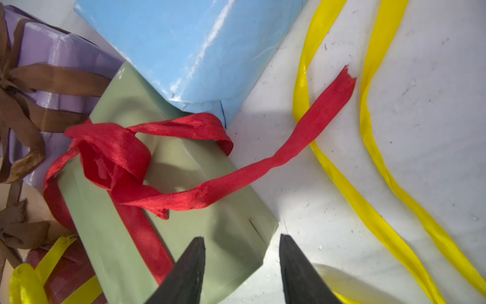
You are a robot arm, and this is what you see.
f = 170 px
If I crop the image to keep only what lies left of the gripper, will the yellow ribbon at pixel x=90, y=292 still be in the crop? yes
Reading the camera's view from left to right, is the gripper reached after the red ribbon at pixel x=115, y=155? yes
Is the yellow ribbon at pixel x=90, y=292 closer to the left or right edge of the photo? left
